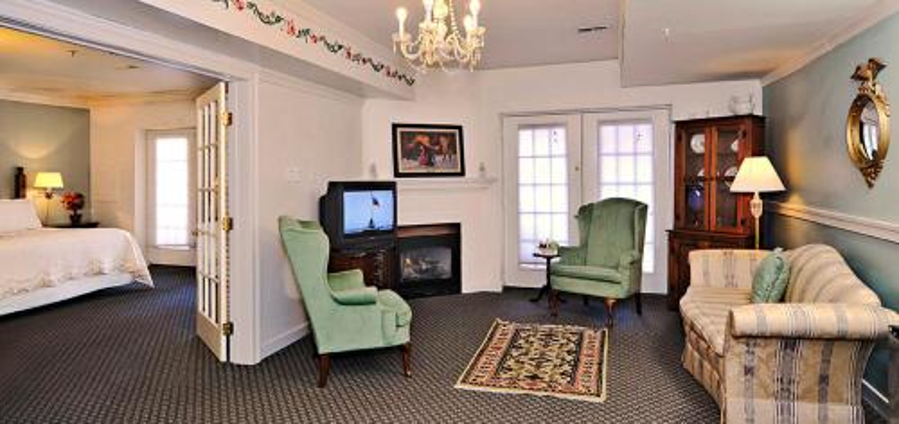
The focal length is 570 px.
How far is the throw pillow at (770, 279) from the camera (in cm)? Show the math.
Opposite edges: (777, 247), (766, 303)
True span ≈ 33.0 cm
Apparent span = √((777 - 766)² + (303 - 247)²) = 57 px
Depth = focal length × true span / apparent span = 570 × 33.0 / 57 = 330.0 cm
